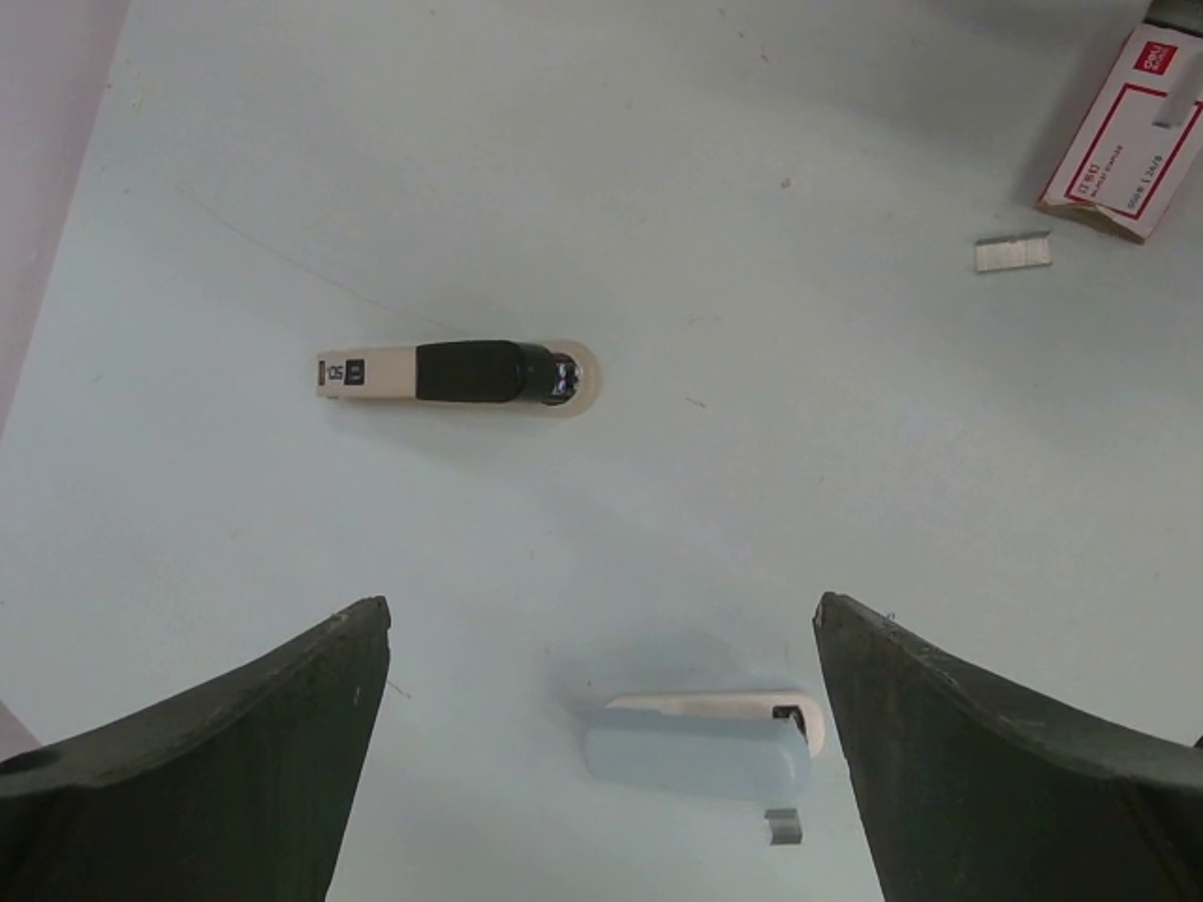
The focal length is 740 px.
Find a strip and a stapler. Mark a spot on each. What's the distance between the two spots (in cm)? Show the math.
Strip: pixel (1014, 254), depth ~ 28.8 cm
Stapler: pixel (705, 743), depth ~ 29.1 cm
Gap in the image plane ~ 22.9 cm
Depth gap = 29.1 - 28.8 = 0.3 cm
Straight-line distance = sqrt(gap in the image plane**2 + depth gap**2) = sqrt(22.9**2 + 0.3**2) = 22.9 cm
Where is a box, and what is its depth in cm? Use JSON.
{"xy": [1128, 132], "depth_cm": 26.5}
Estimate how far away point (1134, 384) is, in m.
0.276
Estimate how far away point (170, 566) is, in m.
0.462
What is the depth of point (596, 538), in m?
0.357
